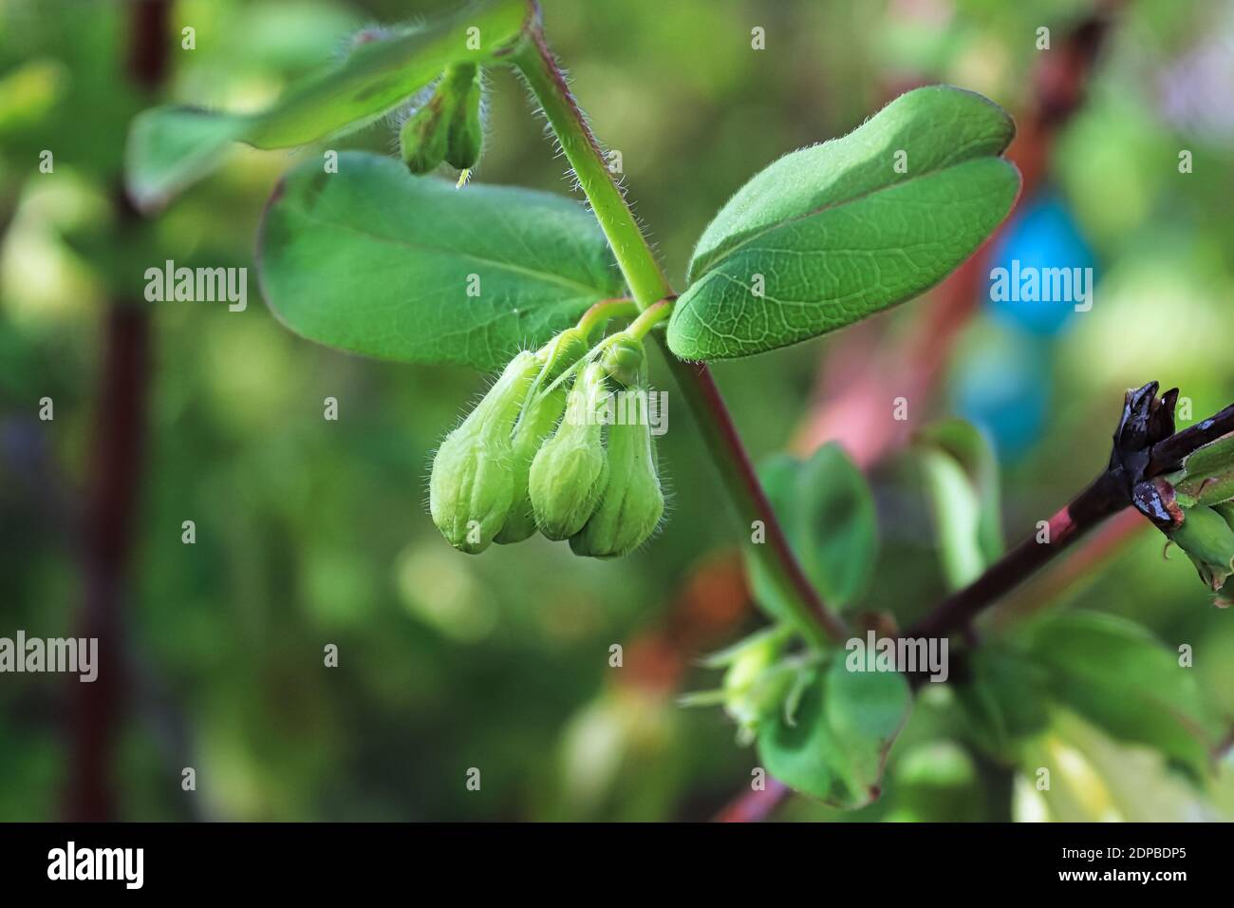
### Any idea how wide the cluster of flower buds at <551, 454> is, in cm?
~2.0 cm

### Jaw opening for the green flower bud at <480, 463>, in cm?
~0.6 cm

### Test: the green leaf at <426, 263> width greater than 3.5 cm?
no

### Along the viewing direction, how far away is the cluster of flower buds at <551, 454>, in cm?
~14.8 cm

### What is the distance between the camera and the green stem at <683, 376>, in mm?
~158 mm

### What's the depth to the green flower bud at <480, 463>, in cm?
~15.1 cm

